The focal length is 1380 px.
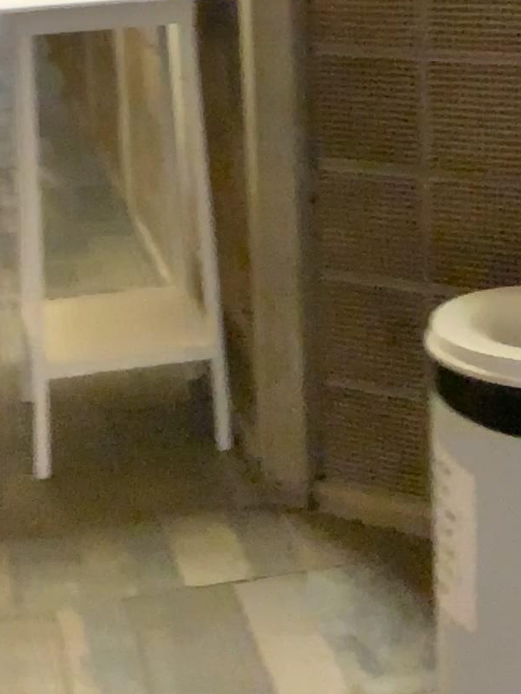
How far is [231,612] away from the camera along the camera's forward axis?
2.86 meters

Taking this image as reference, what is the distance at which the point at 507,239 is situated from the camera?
9.25 feet

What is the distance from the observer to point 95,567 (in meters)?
3.04

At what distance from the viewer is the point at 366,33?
2.79 m

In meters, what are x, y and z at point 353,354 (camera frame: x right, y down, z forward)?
(0.20, 0.02, 3.09)

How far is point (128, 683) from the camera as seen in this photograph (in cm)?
265

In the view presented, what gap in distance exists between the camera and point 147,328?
3762 millimetres

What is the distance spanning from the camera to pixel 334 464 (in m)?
3.21

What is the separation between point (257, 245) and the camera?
3.07 m

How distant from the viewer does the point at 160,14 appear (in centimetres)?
309

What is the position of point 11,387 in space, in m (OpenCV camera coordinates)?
(-0.70, 0.11, 3.93)
